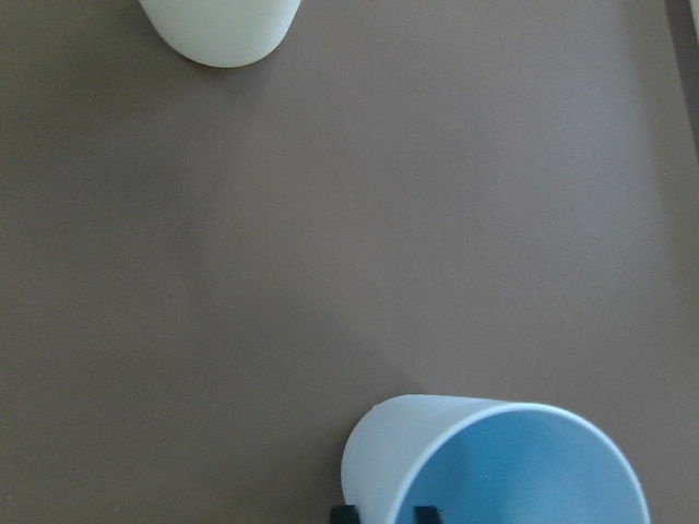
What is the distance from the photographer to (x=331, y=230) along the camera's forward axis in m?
0.21

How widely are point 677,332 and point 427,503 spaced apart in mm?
142

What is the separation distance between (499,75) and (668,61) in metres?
0.10

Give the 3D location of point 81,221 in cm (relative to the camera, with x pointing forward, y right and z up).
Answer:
(18.7, -9.9, 1.6)

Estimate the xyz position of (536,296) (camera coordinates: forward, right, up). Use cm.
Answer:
(22.4, 8.2, -1.4)

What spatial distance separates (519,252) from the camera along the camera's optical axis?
224mm

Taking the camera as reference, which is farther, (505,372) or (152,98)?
(505,372)

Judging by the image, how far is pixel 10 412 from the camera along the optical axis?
17.7 cm

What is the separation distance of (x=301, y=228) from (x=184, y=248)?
4.6 centimetres

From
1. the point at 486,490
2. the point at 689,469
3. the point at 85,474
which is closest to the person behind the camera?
the point at 85,474

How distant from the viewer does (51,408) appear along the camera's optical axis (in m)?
0.18

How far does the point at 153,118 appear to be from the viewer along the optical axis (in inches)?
7.73

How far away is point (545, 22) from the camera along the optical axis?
0.781 feet

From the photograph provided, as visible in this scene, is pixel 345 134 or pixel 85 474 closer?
pixel 85 474

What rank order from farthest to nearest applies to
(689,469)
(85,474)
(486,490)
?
(689,469) > (486,490) > (85,474)

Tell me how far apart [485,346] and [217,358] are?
0.11 meters

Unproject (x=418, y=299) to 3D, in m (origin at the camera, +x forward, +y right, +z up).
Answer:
(0.212, 0.029, -0.014)

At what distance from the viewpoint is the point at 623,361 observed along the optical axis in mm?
230

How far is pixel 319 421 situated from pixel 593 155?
17.3 cm

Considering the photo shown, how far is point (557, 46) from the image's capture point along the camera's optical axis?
9.38 inches

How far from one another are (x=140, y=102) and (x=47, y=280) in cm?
7.5

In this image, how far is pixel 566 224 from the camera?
0.757 feet

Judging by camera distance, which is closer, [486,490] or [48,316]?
[48,316]
